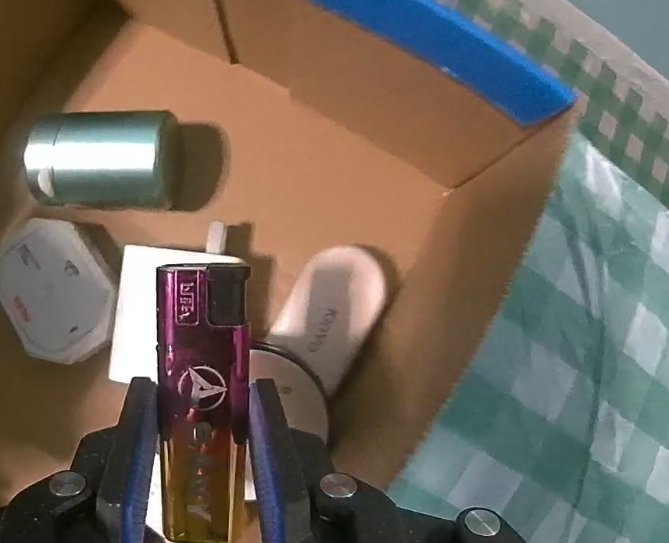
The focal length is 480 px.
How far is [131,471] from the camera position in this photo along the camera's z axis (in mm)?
76

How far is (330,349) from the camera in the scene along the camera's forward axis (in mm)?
187

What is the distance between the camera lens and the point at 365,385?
0.569 feet

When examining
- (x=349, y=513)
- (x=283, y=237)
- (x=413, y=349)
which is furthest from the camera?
(x=283, y=237)

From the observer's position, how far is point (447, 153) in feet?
0.64

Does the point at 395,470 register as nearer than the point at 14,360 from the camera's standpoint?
Yes

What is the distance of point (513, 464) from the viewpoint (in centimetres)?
22.3

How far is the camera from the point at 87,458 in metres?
0.08

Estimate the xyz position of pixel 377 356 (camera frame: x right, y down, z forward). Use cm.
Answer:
(1.7, 3.2, 18.0)

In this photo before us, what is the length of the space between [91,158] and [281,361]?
109 mm

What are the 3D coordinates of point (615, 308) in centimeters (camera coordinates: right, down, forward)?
(16.0, 1.9, 23.6)

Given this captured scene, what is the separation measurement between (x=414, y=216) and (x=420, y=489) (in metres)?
0.13

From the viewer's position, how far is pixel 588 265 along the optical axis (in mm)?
235

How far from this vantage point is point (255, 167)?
0.22 metres

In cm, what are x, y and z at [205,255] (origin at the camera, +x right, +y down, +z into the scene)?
(-5.0, -0.6, 18.3)

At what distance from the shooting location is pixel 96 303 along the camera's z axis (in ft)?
0.60

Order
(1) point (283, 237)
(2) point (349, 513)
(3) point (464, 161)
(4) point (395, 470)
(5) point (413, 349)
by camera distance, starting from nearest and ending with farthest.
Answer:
(2) point (349, 513) < (4) point (395, 470) < (5) point (413, 349) < (3) point (464, 161) < (1) point (283, 237)

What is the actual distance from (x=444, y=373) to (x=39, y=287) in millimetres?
169

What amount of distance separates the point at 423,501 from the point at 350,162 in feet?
0.55

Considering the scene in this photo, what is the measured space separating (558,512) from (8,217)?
13.16 inches

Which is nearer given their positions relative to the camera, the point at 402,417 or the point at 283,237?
the point at 402,417

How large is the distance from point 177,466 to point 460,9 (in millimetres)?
659

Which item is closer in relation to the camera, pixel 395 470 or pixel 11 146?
pixel 395 470
